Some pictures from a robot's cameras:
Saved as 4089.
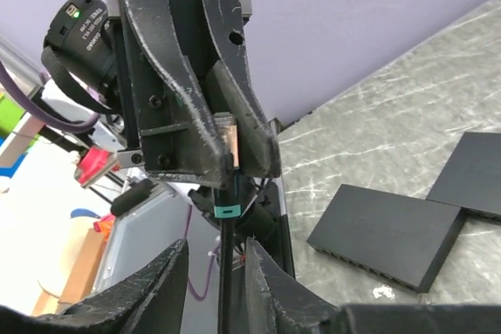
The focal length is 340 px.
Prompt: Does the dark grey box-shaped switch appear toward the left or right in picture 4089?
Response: Right

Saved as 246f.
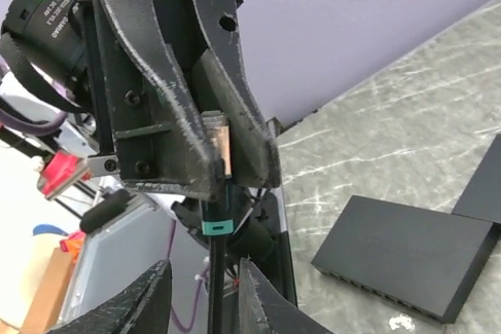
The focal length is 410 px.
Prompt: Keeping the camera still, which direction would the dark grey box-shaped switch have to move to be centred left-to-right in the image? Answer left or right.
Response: Left

